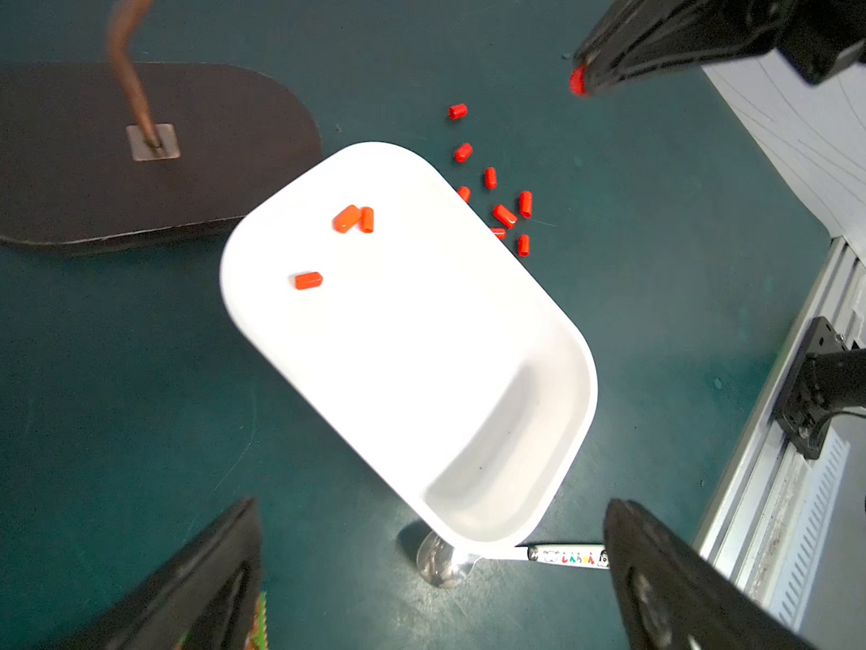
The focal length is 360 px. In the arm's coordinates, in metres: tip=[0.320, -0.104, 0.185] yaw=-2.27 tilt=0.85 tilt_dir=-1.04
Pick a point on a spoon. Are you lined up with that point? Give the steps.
Spoon: pixel (442, 563)
Where the gripper would land if it went straight down: (348, 474)
Gap right in the image ≈ 0.060 m
Gap up in the image ≈ -0.050 m
Image right, in the arm's axes = (cos(yaw), sin(yaw)) = (cos(-2.27), sin(-2.27)) = (-0.644, -0.765)
Image up, in the arm's axes = (-sin(yaw), cos(yaw)) = (0.765, -0.644)
Move = gap right * image right + gap up * image up = 0.060 * (-0.644, -0.765) + (-0.050) * (0.765, -0.644) = (-0.077, -0.014) m
Goal = tip + move = (0.320, -0.104) + (-0.077, -0.014) = (0.243, -0.118) m
Length of the move = sqrt((-0.077)^2 + (-0.014)^2) = 0.078 m
Lined up (within 0.02 m)? 0.078 >= 0.02, so no
